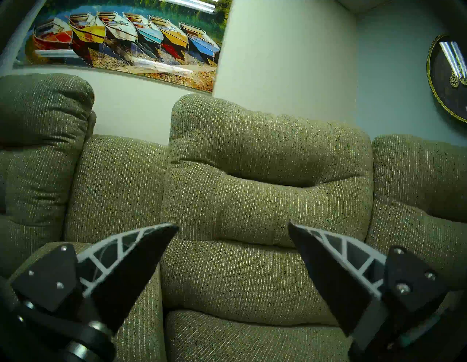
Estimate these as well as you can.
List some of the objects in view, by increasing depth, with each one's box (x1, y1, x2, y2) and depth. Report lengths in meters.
- green fabric couch: [0, 75, 467, 362]; 0.446 m
- boat picture: [97, 11, 138, 42]; 0.722 m
- boat picture: [123, 13, 163, 49]; 0.767 m
- boat picture: [148, 15, 188, 58]; 0.821 m
- boat picture: [179, 22, 220, 61]; 0.867 m

